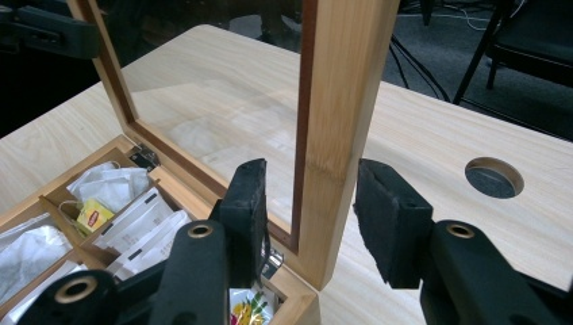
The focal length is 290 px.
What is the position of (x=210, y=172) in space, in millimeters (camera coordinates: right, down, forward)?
(-54, 8, 208)

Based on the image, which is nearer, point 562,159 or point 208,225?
point 208,225

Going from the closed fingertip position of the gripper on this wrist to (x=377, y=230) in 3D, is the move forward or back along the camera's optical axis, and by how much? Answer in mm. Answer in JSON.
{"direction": "back", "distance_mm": 30}

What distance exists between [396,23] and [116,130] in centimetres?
174.4

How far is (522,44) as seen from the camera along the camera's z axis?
767 mm

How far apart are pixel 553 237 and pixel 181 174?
308mm

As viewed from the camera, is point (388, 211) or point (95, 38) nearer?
point (388, 211)

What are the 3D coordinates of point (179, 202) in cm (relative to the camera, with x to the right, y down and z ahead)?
(-8.0, 3.0, 22.0)

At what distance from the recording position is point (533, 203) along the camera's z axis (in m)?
0.264

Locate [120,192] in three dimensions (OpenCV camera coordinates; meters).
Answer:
(-0.134, 0.025, 0.238)

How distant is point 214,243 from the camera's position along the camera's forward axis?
2.55 inches

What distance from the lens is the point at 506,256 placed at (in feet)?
0.779

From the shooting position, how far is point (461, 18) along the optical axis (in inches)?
65.00

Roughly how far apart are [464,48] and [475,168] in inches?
58.60

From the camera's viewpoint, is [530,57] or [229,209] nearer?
[229,209]

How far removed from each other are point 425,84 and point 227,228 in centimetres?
146.1

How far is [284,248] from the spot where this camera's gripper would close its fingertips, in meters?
0.075

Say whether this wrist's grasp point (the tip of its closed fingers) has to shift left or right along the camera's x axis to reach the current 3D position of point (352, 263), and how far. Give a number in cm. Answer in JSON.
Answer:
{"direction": "right", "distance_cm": 4.7}

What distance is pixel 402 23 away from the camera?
169.3cm

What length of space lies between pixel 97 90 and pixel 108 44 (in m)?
0.306

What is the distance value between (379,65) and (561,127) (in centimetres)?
138.7

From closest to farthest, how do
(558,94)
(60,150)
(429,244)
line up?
1. (429,244)
2. (60,150)
3. (558,94)

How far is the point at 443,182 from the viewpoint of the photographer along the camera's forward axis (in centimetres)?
28.8

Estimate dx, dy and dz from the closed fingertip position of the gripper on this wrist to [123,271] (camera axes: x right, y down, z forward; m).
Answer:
(-0.120, 0.068, 0.087)

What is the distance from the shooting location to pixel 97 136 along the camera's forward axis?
15.52 inches

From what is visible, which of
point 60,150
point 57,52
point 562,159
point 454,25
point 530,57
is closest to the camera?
point 57,52

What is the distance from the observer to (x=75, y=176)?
0.814 feet
